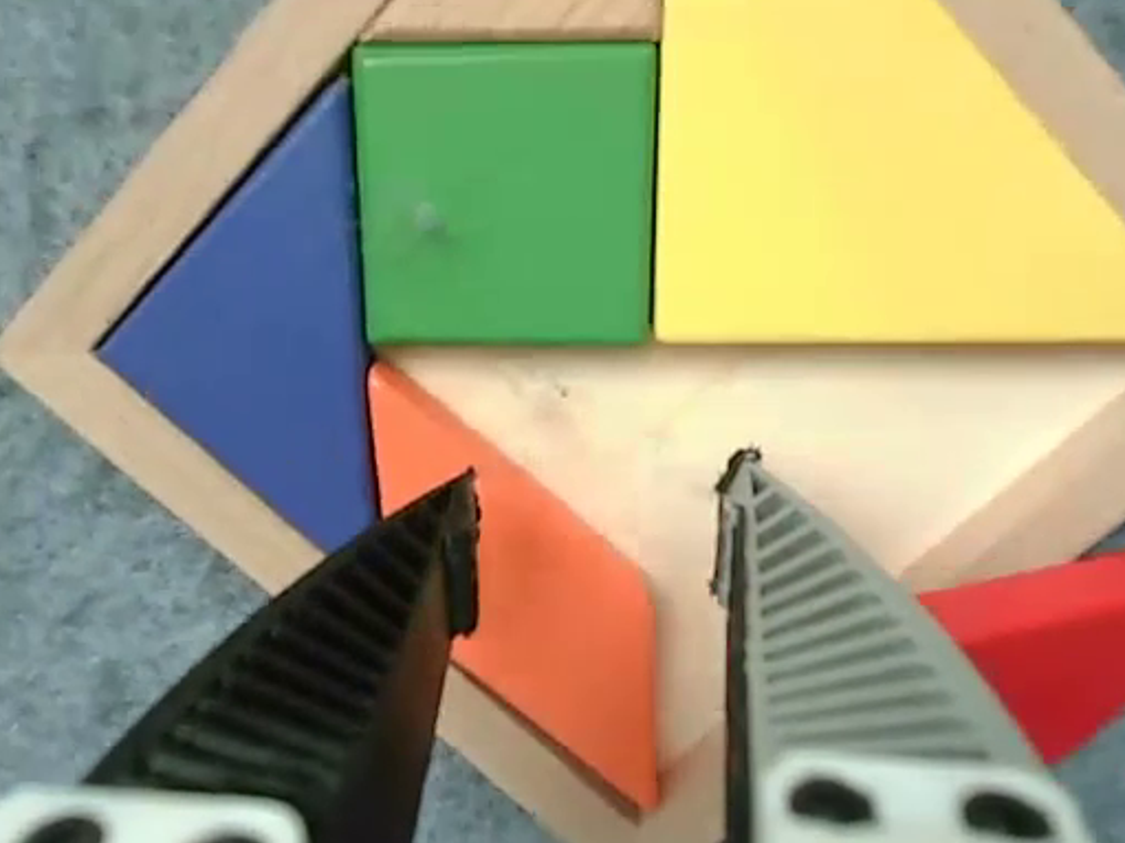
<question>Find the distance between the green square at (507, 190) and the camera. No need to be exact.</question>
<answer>Roughly 5 inches from the viewpoint.</answer>
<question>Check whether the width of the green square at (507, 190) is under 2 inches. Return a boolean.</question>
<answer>True</answer>
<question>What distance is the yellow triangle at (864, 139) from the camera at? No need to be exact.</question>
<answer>It's 5 inches away.</answer>
